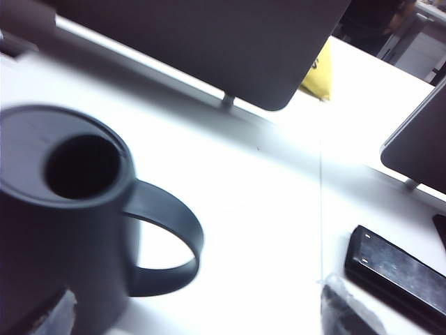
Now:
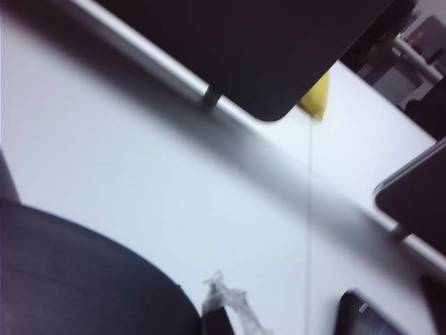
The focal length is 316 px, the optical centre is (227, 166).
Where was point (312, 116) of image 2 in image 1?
[320, 100]
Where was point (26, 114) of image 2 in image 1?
hidden
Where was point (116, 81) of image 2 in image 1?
[156, 102]
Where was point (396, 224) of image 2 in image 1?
[406, 177]
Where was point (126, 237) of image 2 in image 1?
hidden
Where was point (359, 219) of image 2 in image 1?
[370, 176]
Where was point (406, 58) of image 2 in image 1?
[433, 20]
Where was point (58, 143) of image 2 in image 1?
hidden
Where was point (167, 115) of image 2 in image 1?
[196, 120]
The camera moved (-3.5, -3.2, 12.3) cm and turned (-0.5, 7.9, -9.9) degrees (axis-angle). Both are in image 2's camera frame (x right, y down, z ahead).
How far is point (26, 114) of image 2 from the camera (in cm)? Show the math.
In image 1: hidden, so can't triangulate
Depth by eye ~ 29.5 cm
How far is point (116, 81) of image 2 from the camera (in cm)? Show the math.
In image 1: (156, 102)
Lens distortion: small
Corrected for the turn = (156, 102) rotated by (0.5, -7.9, 9.9) degrees = (122, 81)
Parallax in x = 122 - 116 = 6 px, too small to triangulate
Depth by eye ~ 39.8 cm
